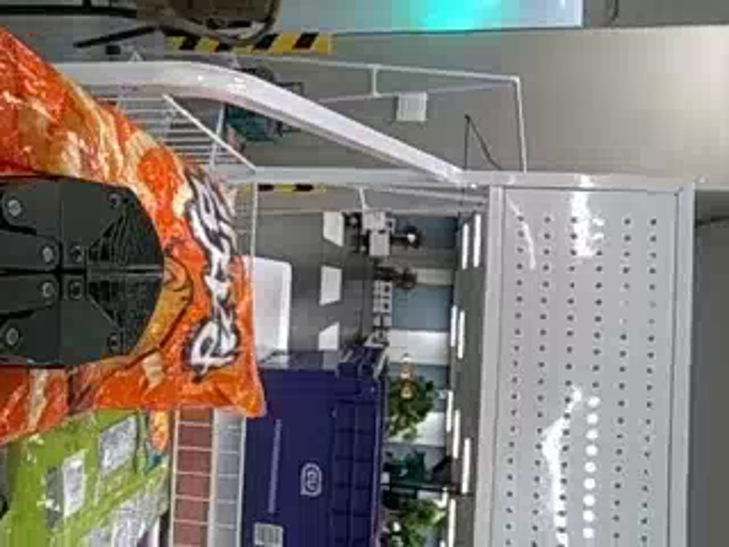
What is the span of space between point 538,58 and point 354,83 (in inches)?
30.94

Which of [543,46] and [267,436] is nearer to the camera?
[267,436]

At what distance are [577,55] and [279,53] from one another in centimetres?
128.3

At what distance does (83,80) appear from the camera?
27.5cm

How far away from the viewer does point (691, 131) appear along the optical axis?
2057 mm

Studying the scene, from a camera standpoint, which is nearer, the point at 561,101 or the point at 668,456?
the point at 668,456

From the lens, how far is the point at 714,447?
2.492 meters

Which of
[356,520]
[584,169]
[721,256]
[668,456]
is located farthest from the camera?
[721,256]

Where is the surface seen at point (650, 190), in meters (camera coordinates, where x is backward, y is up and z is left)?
(-0.491, 0.080, -0.273)

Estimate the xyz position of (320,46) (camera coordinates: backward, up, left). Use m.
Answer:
(-2.211, 1.026, 0.203)

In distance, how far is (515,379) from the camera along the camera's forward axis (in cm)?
50.1

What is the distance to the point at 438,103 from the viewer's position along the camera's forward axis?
213.8 cm

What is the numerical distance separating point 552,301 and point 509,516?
214mm

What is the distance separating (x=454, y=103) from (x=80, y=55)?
148.7 cm

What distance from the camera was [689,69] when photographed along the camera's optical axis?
2069 mm

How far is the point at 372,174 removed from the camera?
50.7 cm

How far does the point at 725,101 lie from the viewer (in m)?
2.049

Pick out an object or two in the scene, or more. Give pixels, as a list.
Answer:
- orange bag (215,304)
